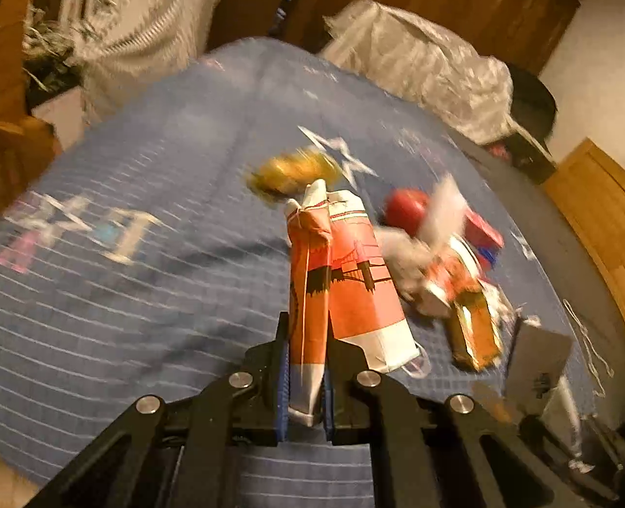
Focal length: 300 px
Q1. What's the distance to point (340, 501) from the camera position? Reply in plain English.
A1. Point (340, 501) has a depth from the camera of 0.146 m.

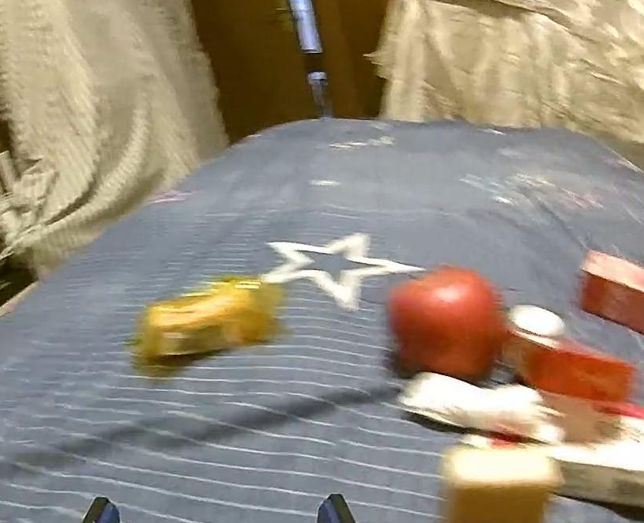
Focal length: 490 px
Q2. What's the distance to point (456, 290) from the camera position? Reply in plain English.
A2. Point (456, 290) has a depth from the camera of 0.285 m.

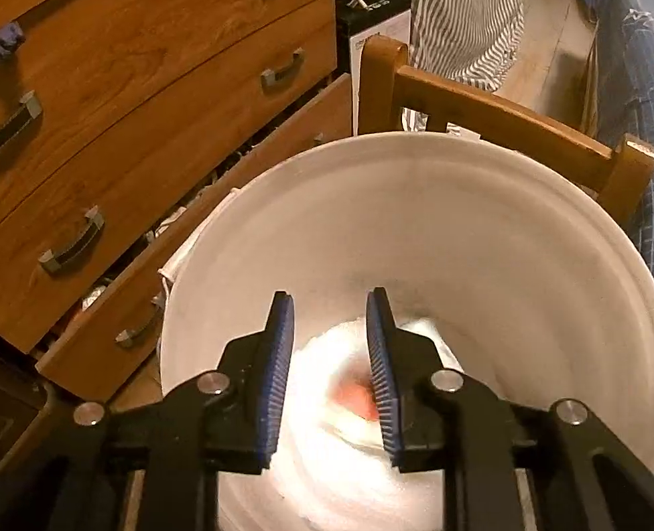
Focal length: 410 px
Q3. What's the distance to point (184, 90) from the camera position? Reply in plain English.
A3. Point (184, 90) has a depth from the camera of 0.487 m.

